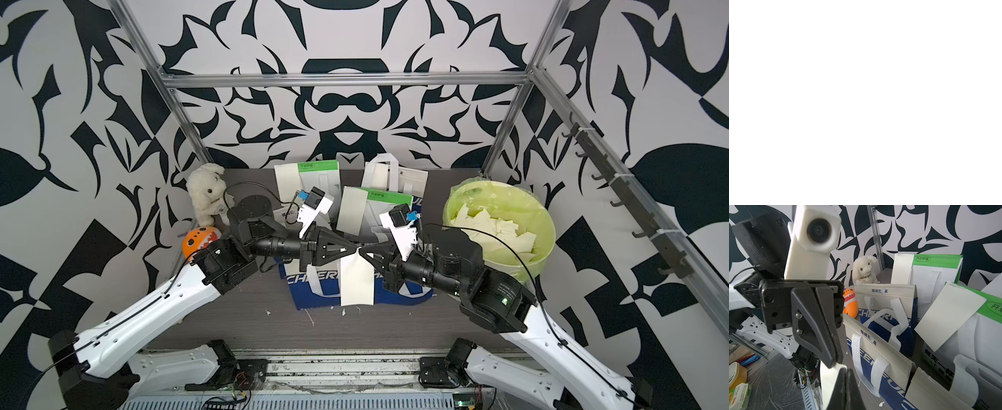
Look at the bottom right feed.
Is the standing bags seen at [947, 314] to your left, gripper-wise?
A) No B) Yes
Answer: A
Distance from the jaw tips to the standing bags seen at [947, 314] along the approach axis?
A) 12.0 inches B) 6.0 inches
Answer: B
